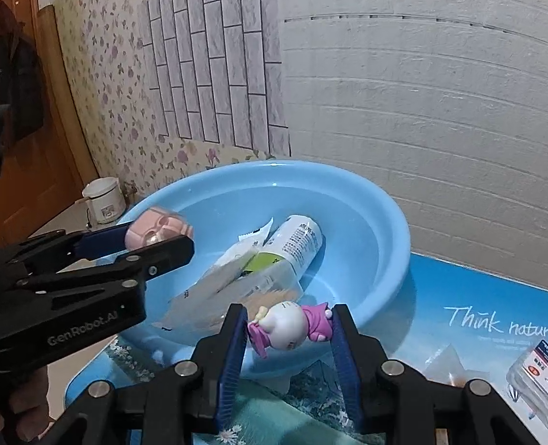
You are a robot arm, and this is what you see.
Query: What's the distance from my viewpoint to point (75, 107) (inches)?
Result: roughly 62.8in
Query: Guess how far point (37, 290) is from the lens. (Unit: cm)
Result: roughly 10.5cm
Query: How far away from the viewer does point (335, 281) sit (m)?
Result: roughly 0.296m
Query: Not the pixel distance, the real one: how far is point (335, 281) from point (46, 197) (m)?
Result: roughly 2.200m
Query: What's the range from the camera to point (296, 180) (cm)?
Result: roughly 33.0cm
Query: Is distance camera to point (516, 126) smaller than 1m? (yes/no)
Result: yes
